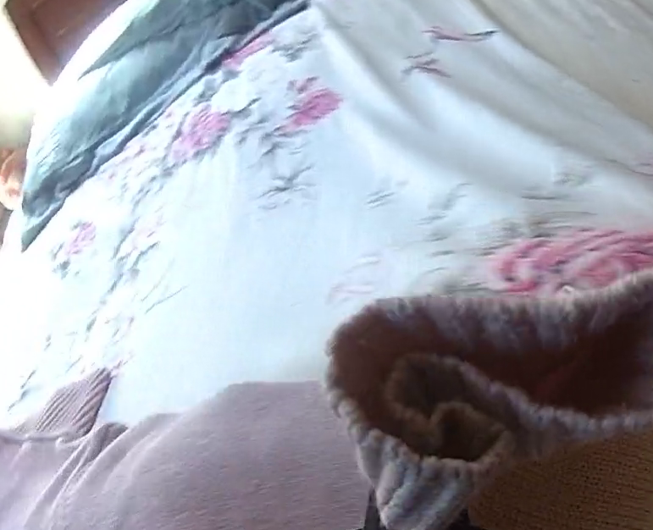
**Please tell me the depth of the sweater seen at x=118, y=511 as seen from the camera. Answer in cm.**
roughly 25.3 centimeters

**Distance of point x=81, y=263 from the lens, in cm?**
roughly 88.6 centimeters

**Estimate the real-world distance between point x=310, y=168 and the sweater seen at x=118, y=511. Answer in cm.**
roughly 47.2 centimeters

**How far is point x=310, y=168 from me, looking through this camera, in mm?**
roughly 640 millimeters

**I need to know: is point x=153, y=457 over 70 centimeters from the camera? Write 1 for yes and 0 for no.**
0

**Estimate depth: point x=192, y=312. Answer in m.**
roughly 0.565 meters

